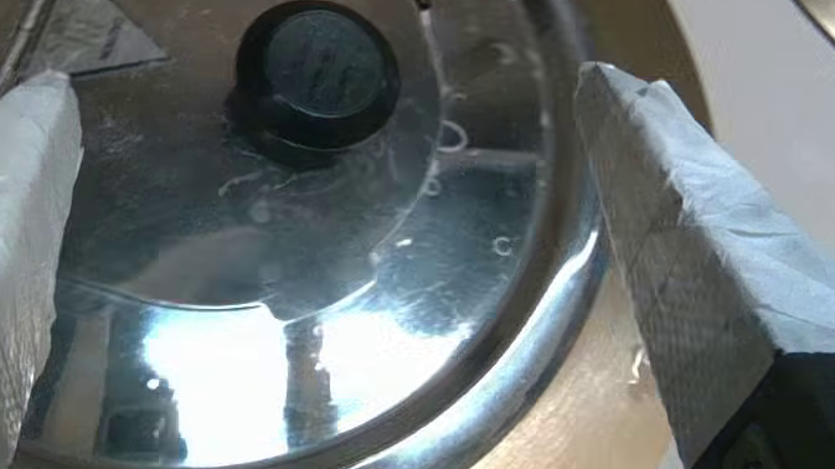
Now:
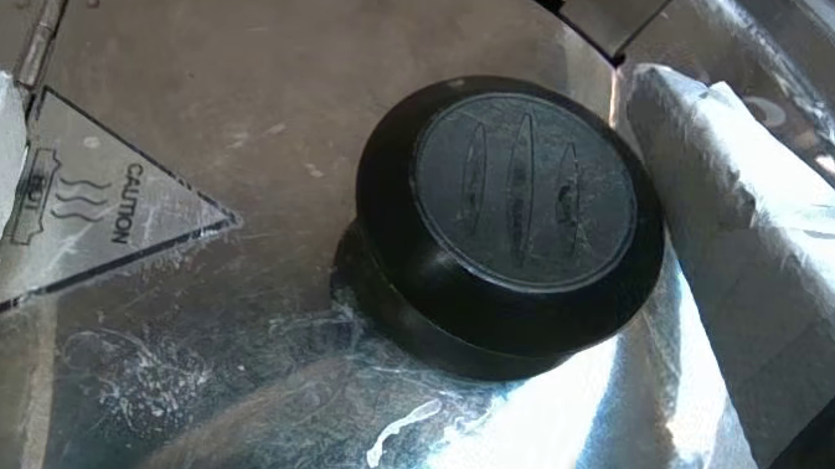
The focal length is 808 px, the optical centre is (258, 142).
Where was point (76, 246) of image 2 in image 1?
[78, 57]
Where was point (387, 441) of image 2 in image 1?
[231, 185]
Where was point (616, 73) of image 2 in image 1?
[424, 15]
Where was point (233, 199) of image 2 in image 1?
[172, 47]
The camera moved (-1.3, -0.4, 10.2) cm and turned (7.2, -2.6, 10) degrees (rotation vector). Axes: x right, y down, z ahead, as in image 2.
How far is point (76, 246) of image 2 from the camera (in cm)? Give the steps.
In image 1: (78, 57)
Lens distortion: small
Without the rotation = (78, 57) rotated by (-7.2, 2.6, -10) degrees = (113, 188)
Disparity in y = 188 - 246 = -58 px
Pixels from centre = 188 - 142 = 46 px
Depth = (focal length * move down - pixels from centre * move ahead) / disparity = (808 * (-0.4) - 46 * 10.2) / (-58) = (-323.2 - 469.2) / (-58) = -792.4 / (-58) = 13.7 cm
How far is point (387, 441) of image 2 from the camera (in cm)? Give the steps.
In image 1: (231, 185)
Lens distortion: small
Without the rotation = (231, 185) rotated by (-7.2, 2.6, -10) degrees = (284, 288)
Disparity in y = 288 - 441 = -153 px
Pixels from centre = 288 - 142 = 146 px
Depth = (focal length * move down - pixels from centre * move ahead) / disparity = (808 * (-0.4) - 146 * 10.2) / (-153) = (-323.2 - 1489.2) / (-153) = -1812.4 / (-153) = 11.8 cm
